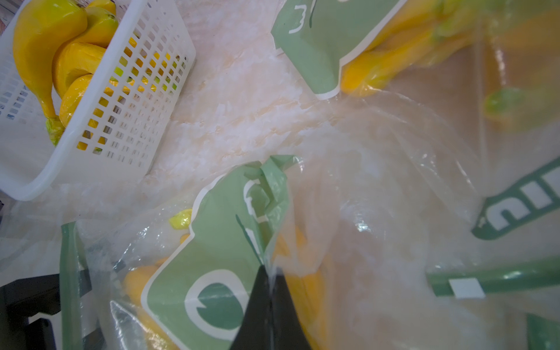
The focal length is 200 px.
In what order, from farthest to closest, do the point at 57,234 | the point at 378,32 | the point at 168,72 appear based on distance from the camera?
the point at 57,234 > the point at 168,72 > the point at 378,32

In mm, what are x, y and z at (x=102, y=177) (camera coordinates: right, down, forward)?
(-177, 10, 202)

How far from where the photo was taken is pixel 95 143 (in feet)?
0.604

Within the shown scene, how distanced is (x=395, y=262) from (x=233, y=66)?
26.4 cm

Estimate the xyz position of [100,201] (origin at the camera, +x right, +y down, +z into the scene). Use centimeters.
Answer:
(-24.9, 4.5, 28.1)

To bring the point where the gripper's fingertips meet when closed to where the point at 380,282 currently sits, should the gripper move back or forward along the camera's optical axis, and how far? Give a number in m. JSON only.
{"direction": "forward", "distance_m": 0.051}

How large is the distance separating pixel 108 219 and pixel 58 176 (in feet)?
0.401

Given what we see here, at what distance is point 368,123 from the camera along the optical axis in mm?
180

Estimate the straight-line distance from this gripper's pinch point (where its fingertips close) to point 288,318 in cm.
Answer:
3.2

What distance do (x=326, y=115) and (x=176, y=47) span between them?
206mm

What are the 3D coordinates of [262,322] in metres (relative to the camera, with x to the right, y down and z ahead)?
(-0.003, 0.046, 0.063)

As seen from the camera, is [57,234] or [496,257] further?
[57,234]

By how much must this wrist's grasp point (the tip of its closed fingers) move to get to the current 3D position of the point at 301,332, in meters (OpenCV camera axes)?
(0.008, -0.004, -0.035)

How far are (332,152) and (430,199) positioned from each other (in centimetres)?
8.1

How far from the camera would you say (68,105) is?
266 mm

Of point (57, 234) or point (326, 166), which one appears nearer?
point (326, 166)

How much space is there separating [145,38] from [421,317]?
32.9cm

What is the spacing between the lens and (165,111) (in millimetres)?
256

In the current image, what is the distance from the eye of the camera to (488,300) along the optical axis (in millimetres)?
125

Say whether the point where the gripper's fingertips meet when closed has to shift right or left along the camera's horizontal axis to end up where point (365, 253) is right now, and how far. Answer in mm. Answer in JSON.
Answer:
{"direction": "right", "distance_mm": 71}

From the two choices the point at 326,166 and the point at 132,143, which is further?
the point at 132,143

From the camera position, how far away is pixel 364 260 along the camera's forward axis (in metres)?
0.153

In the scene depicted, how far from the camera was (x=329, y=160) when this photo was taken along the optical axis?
0.183 metres

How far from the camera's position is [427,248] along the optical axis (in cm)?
14.2

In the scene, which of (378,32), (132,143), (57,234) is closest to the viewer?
(378,32)

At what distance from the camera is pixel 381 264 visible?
0.148 metres

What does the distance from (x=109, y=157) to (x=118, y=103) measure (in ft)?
0.173
